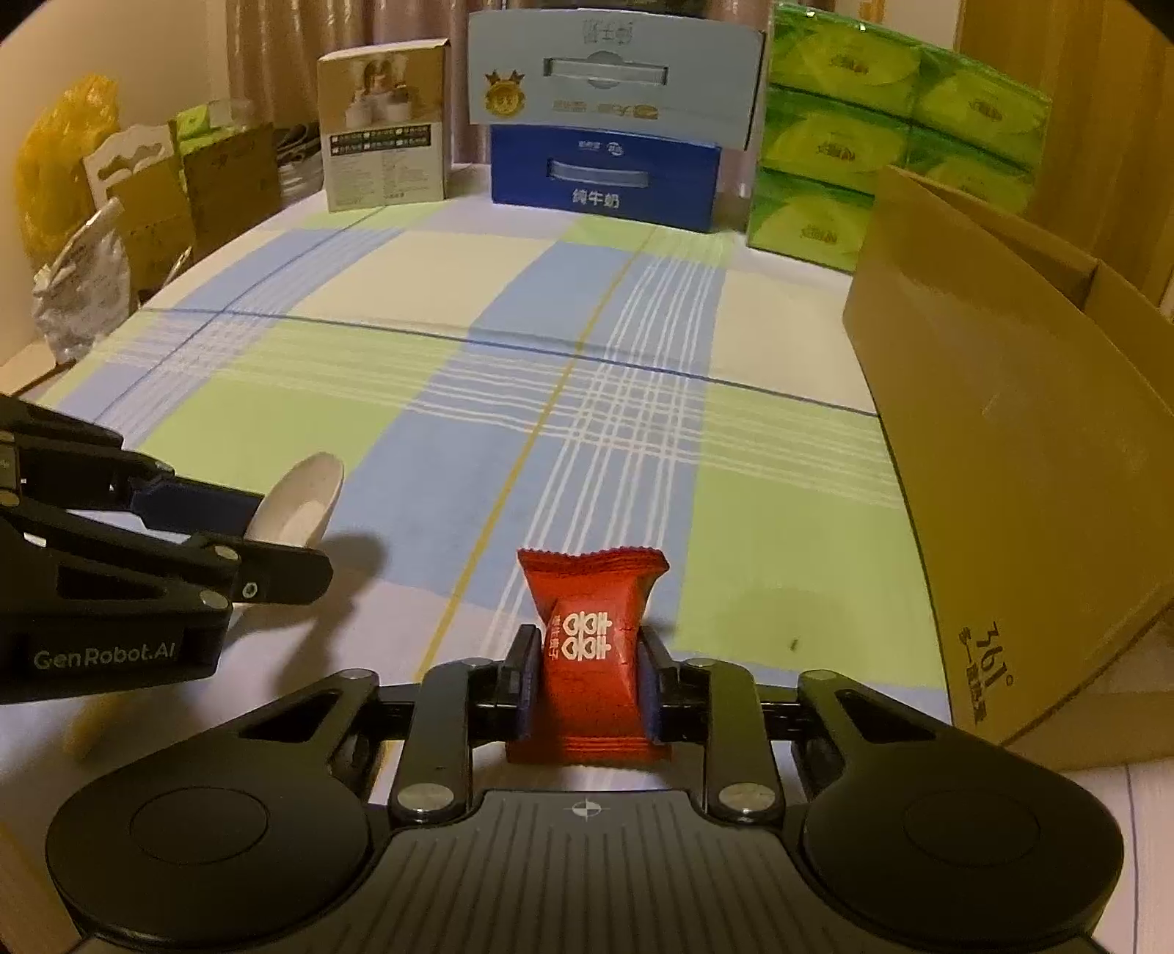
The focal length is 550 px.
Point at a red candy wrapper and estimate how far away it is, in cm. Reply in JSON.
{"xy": [593, 597], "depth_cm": 13.8}
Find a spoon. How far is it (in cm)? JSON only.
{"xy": [295, 511], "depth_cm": 17.1}
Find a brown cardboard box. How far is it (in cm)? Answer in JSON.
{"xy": [1021, 372], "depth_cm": 14.0}
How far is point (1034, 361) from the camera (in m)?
0.131
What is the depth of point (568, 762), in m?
0.133
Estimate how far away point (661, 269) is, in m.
0.397
